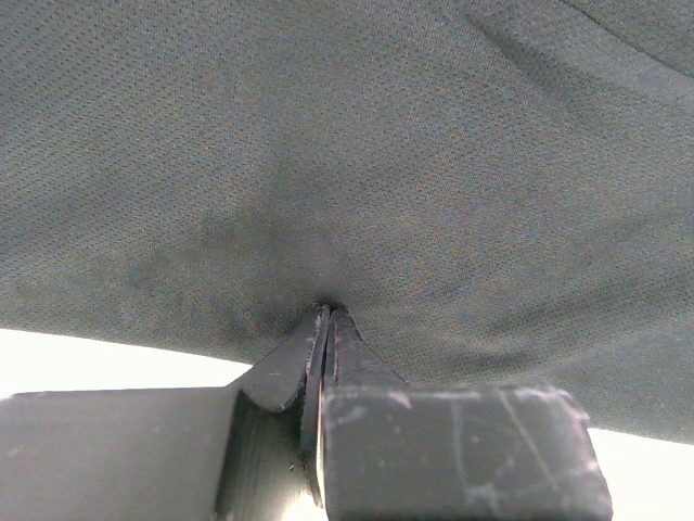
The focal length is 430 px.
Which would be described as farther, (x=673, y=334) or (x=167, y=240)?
(x=673, y=334)

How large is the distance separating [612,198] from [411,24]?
76mm

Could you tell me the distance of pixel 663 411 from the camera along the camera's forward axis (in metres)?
0.167

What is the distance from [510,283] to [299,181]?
72 millimetres

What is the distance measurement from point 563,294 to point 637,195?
0.036m

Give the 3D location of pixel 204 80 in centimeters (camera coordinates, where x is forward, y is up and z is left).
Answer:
(10.4, 4.6, 3.6)

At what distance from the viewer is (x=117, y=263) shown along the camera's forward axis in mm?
122

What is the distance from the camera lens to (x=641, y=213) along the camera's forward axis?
0.414 feet

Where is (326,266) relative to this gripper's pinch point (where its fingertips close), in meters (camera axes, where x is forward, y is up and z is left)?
(-0.019, 0.016, 0.001)

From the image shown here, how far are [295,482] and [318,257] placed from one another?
0.244ft

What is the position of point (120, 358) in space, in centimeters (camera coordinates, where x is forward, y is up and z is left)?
(15.1, -3.3, 8.2)

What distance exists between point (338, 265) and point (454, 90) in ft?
0.192

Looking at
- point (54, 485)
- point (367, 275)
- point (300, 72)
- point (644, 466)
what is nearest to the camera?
point (54, 485)

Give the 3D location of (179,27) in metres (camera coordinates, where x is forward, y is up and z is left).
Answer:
(0.097, 0.055, 0.040)

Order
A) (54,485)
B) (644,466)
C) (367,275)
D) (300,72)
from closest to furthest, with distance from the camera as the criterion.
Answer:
(54,485)
(300,72)
(367,275)
(644,466)

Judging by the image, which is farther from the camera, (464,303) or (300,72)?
(464,303)

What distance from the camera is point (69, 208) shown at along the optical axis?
0.113m

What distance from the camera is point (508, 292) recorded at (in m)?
0.135

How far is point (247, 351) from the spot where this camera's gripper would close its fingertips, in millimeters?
32

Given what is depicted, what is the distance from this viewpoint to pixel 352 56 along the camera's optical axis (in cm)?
10.6

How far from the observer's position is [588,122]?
0.375 ft

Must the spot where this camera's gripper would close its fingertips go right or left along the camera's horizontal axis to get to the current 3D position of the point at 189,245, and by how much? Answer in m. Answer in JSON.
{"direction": "left", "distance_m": 0.041}

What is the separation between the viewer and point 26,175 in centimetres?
10.9

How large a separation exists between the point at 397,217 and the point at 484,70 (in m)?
0.044

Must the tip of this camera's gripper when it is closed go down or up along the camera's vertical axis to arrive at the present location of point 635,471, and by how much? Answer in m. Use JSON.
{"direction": "down", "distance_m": 0.079}

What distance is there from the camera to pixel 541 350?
0.485ft
